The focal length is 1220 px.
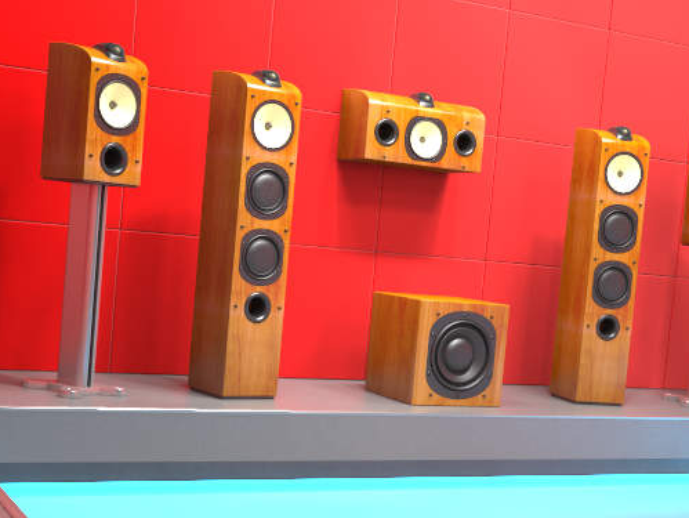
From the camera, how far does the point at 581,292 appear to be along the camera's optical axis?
15.0 feet

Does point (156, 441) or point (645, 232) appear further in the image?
point (645, 232)

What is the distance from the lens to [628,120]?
521 centimetres

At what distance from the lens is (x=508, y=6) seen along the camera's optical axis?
4912 millimetres

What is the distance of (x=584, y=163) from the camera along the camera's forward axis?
15.2 feet

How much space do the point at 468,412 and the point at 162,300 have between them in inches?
45.5

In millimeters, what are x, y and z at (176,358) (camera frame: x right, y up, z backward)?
(-601, -356, -4379)

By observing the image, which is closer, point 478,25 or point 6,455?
point 6,455

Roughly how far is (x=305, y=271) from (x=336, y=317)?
22 cm

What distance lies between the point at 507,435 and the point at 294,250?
108 cm

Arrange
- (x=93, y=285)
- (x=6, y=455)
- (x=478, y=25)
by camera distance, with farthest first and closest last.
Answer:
(x=478, y=25) → (x=93, y=285) → (x=6, y=455)

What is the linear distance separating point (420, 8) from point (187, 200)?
1190mm

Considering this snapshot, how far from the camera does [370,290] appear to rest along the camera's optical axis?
471cm

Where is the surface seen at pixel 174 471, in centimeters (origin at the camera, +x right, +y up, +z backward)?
(-53, -66, -378)

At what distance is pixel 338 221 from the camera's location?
4635mm

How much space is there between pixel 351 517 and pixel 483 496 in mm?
626

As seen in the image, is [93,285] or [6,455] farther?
[93,285]

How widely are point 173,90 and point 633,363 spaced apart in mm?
2340

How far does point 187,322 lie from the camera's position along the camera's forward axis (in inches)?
173

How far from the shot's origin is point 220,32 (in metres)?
4.39

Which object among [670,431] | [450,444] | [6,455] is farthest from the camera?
[670,431]

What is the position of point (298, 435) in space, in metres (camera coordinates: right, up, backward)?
(-0.14, -0.54, -3.74)

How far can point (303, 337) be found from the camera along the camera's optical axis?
15.1 feet
